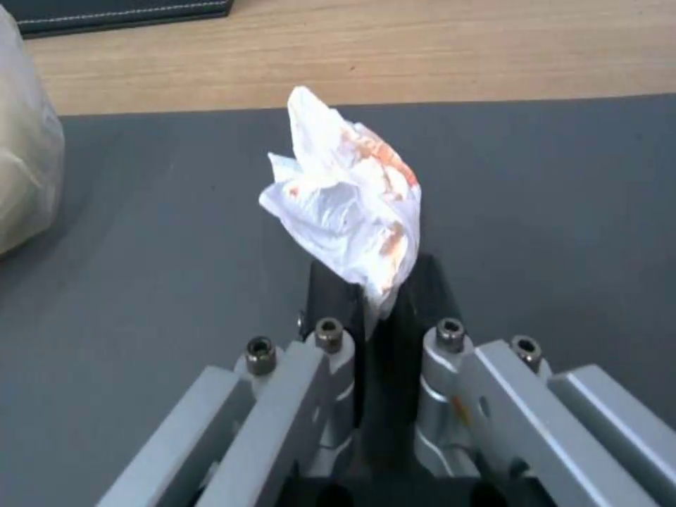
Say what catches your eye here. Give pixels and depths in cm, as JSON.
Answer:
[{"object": "tissue", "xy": [349, 210], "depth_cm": 10.9}]

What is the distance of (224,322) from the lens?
111mm

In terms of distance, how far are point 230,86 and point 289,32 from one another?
7.2 cm

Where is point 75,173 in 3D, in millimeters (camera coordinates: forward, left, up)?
(157, 122, 28)

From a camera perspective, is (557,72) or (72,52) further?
(72,52)

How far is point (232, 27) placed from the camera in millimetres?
267

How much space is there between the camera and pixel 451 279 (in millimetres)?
118

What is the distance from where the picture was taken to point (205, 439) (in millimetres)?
63

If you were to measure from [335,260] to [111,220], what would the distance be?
98 millimetres

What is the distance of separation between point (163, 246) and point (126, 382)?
4.3 centimetres

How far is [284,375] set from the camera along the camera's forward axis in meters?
0.07

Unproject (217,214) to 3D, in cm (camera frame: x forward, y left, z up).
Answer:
(13.9, 4.9, 1.2)

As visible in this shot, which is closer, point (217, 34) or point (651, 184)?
point (651, 184)

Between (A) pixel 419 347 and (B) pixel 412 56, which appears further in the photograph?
(B) pixel 412 56

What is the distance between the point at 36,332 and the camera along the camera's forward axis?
0.365 ft

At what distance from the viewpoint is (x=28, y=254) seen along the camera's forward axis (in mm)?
130

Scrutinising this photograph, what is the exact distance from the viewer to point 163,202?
0.14m

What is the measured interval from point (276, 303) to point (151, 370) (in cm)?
4.0
